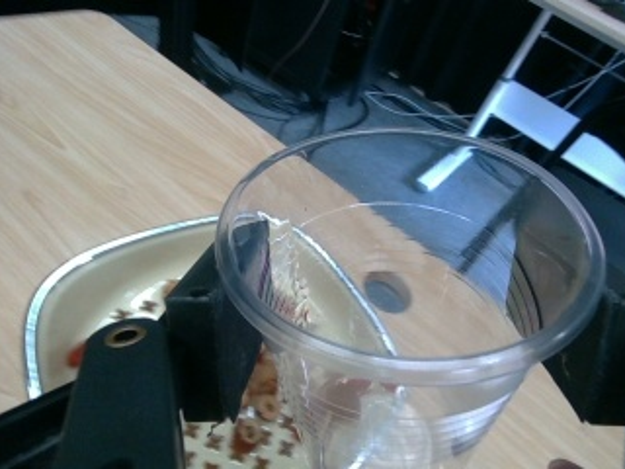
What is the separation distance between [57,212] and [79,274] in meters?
0.21

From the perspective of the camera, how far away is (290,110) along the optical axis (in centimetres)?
168.8

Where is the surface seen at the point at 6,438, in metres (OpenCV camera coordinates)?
(-0.044, 0.029, 0.064)

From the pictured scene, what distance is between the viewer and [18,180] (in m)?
0.38

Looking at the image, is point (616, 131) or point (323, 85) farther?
point (323, 85)

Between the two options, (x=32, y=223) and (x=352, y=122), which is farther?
(x=352, y=122)

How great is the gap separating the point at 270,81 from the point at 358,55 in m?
0.38

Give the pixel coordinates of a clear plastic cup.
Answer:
(413, 284)

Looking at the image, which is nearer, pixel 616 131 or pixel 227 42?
pixel 616 131

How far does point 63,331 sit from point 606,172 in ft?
5.38

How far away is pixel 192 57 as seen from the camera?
1560 mm

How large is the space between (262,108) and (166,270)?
1511 millimetres

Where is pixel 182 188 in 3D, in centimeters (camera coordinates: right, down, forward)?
(-12.4, -4.4, 42.0)

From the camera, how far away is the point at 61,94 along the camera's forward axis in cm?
46.6

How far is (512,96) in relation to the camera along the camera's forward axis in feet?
5.27

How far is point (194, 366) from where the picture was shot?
0.08m

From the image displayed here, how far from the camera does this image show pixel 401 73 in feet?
6.86

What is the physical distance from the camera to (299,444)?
0.626 ft
